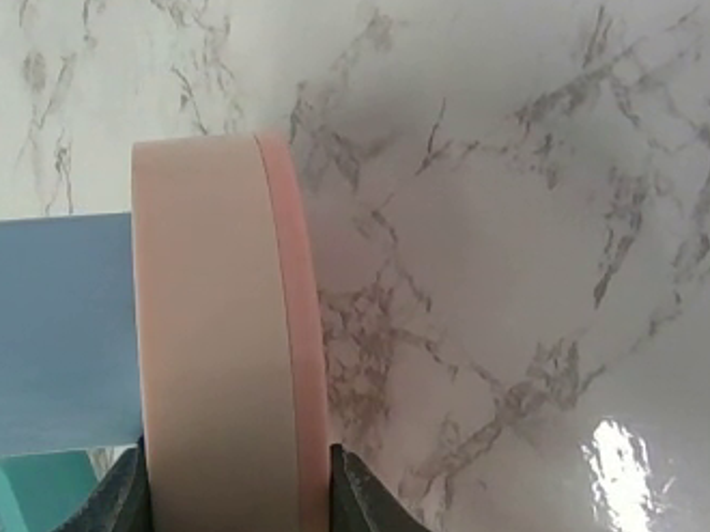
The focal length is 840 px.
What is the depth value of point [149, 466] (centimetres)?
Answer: 12.1 cm
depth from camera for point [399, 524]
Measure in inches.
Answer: 4.1 in
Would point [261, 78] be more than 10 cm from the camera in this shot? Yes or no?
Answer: yes
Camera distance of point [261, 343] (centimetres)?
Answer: 12.4 cm
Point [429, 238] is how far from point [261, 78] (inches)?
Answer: 2.4 in
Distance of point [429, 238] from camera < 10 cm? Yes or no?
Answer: no
